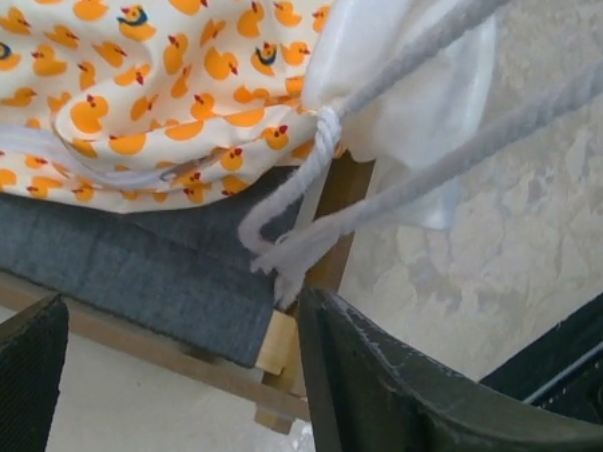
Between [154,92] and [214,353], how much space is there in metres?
0.139

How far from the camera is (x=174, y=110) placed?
0.248 metres

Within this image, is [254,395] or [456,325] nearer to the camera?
[254,395]

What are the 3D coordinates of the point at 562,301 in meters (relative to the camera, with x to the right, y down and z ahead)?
(0.201, 0.059, 0.482)

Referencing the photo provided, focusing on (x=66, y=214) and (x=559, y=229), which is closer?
(x=66, y=214)

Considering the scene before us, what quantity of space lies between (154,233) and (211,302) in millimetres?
48

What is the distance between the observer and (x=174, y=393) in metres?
0.363

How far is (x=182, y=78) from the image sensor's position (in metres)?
0.243

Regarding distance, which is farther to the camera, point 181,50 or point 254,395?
point 254,395

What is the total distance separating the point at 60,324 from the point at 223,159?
0.120 m

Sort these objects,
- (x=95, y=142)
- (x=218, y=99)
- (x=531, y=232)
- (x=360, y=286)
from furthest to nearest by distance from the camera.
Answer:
(x=531, y=232)
(x=360, y=286)
(x=218, y=99)
(x=95, y=142)

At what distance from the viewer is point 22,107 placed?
0.841 feet

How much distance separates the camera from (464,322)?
0.448 meters

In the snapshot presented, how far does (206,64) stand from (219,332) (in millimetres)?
137

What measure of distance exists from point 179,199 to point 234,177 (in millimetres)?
29

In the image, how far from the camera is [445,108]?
229mm

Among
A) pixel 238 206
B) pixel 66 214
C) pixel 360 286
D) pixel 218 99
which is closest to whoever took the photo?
pixel 218 99

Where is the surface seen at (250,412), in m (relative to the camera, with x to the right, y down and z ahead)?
(-0.035, 0.122, 0.379)

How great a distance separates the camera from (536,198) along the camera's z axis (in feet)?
1.617

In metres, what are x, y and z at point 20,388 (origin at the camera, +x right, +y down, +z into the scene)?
(-0.054, 0.031, 0.105)

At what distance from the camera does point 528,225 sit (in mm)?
485

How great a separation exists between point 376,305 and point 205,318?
0.163m

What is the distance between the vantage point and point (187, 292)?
0.978ft
